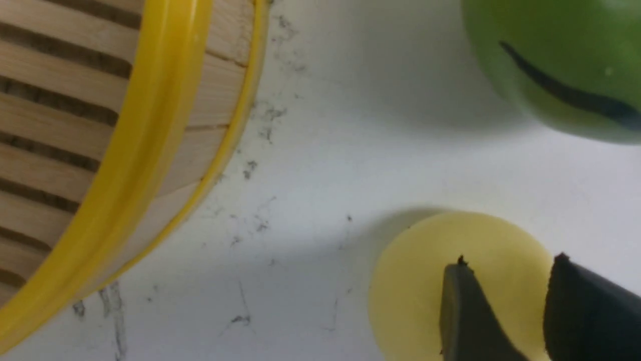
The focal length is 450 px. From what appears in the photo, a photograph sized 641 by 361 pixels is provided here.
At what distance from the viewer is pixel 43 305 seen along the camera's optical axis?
0.10 metres

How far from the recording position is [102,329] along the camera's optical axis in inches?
6.73

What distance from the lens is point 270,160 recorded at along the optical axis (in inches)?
6.11

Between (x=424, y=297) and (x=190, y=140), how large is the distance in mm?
74

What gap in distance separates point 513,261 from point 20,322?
0.12m

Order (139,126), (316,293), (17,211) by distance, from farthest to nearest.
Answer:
1. (316,293)
2. (17,211)
3. (139,126)

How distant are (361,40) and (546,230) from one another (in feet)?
0.28

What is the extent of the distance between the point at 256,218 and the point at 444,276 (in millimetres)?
73

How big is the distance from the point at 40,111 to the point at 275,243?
0.08m

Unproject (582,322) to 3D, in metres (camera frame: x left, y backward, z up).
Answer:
(-0.051, -0.091, -0.027)

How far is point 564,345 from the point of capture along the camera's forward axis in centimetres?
10.1

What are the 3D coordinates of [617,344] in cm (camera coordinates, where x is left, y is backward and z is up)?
(-5.1, -8.1, -2.8)

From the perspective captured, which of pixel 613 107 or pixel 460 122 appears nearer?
pixel 613 107

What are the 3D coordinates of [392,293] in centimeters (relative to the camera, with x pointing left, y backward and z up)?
(-1.8, -13.1, -3.0)

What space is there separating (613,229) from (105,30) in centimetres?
16.5

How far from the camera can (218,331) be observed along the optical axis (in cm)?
16.7

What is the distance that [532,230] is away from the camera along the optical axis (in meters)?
0.15

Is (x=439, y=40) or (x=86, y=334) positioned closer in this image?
(x=439, y=40)

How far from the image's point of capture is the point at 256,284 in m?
0.16

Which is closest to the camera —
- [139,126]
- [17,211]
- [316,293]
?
[139,126]

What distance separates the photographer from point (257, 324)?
16.5 cm

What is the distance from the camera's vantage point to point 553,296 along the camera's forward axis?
0.344 feet
